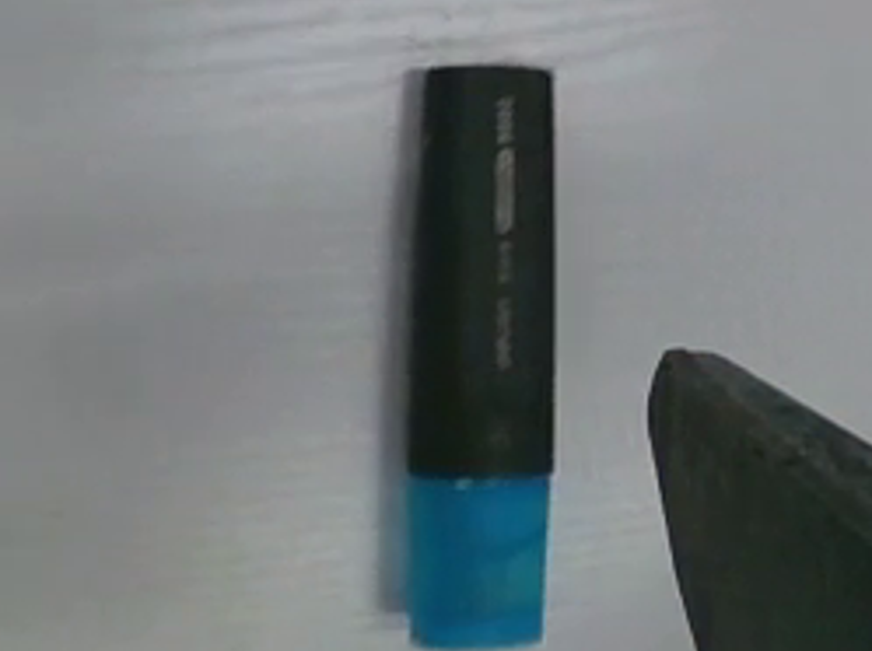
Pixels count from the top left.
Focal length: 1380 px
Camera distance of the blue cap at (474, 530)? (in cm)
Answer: The blue cap at (474, 530) appears at a camera distance of 24.2 centimeters.
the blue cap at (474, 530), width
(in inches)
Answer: Measured across, the blue cap at (474, 530) comes to 1.0 inches.
